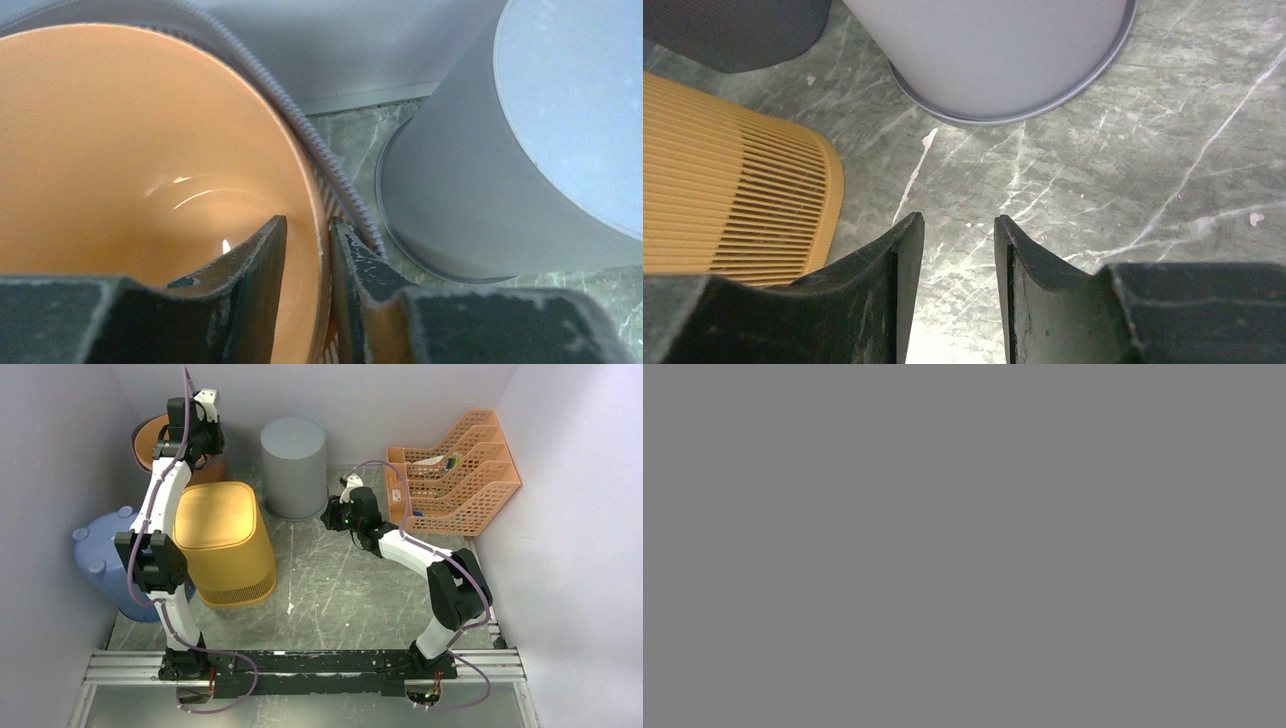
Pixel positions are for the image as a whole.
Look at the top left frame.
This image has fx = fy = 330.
1. Hey, which is nearer the camera, the orange container located at [114, 137] or the surface at [357, 181]?
the orange container located at [114, 137]
2. how much further back is the surface at [94, 268] compared to the surface at [587, 201]
Measure in centimetres.
5 cm
3. What's the distance to the surface at [341, 68] from the camera position in centimetres?
41 cm
4. Depth to the surface at [436, 206], please. Measure in centimetres.
30 cm
5. Can you tell how far the surface at [518, 279] is from the camera in centimetres?
41 cm
6. Please tell me the depth of the surface at [526, 150] as seen from the camera. Measure in centimetres.
17 cm
7. Please estimate how far the surface at [587, 201] lies from the orange container located at [114, 137]. Measure in centimetres.
27 cm
